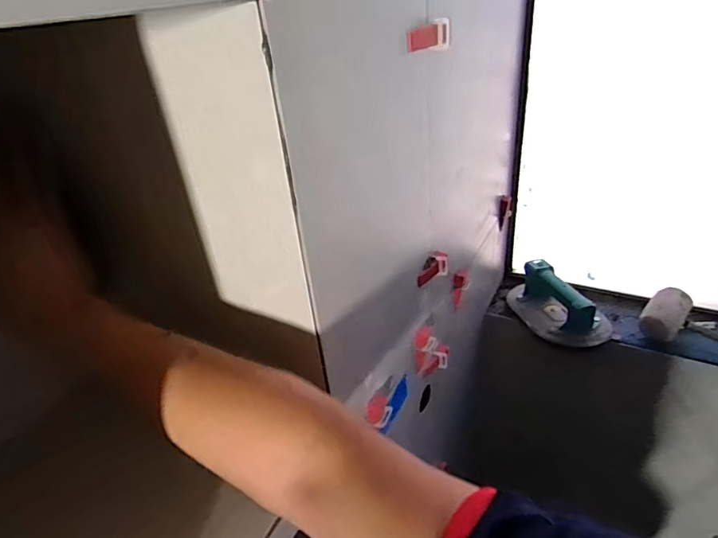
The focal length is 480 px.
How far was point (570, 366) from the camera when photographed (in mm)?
997

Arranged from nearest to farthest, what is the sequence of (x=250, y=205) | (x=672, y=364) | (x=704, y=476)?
(x=250, y=205) → (x=672, y=364) → (x=704, y=476)

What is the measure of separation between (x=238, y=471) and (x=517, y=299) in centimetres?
79.8

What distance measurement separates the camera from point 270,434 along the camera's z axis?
33.5cm

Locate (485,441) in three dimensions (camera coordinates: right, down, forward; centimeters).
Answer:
(31.9, 43.5, 118.3)

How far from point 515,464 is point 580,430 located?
200 mm

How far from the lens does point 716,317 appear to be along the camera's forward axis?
897mm

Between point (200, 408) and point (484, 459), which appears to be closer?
point (200, 408)

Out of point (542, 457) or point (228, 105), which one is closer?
point (228, 105)

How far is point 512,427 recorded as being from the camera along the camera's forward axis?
1.153m

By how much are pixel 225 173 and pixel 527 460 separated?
43.29 inches

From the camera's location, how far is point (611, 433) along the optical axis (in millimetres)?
1030

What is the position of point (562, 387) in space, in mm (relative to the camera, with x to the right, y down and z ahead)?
(458, 267, 1043)

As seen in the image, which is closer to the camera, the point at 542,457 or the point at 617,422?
the point at 617,422

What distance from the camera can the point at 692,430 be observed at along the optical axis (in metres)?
0.909

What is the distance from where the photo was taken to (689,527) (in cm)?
101.9

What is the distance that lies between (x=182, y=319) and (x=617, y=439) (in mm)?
986

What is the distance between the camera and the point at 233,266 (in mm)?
416

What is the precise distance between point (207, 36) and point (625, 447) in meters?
1.139

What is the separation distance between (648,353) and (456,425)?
0.508m

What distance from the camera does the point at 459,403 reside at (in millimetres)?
1177

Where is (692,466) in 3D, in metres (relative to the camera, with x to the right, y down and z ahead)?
(0.705, 0.421, 0.954)

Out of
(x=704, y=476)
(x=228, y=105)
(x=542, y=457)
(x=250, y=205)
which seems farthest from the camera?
(x=542, y=457)
